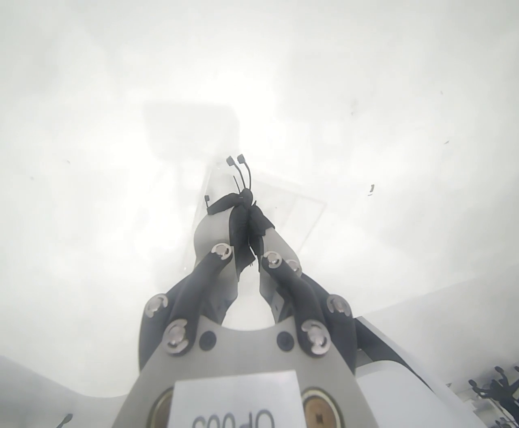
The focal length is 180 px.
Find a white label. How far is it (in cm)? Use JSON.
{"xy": [262, 400], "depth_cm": 4.7}
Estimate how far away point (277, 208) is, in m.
0.18
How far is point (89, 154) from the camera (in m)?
0.14
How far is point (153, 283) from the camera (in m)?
0.20
